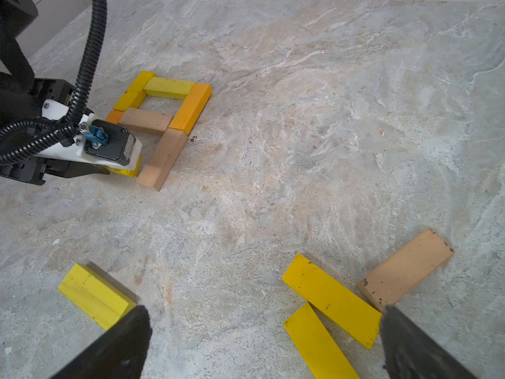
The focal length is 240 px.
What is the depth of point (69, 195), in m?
0.34
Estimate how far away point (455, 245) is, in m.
0.24
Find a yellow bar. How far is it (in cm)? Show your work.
Position in the image: (328, 363)
Edges: (304, 359), (333, 339)
Apparent span = √((333 - 304)² + (359 - 339)²) = 35 px
Real span ≈ 3.0 cm
Depth = focal length × real span / apparent span = 240 × 3.0 / 35 = 20.6 cm
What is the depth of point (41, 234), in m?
0.32
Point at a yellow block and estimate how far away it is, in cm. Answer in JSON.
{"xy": [332, 299], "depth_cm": 21.8}
